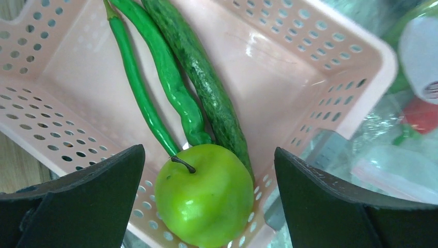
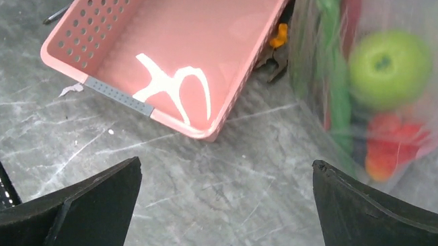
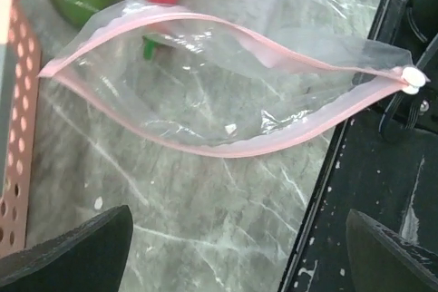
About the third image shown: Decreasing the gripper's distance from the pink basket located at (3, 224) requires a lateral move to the left.
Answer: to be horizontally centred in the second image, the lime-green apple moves left.
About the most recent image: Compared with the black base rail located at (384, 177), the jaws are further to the left in the image.
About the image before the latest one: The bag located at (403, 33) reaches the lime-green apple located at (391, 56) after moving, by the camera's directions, 1.4 cm left, 2.2 cm down and 0.6 cm back.
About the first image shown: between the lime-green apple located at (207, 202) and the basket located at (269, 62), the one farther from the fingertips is the basket.
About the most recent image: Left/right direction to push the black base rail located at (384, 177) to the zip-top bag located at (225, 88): left.
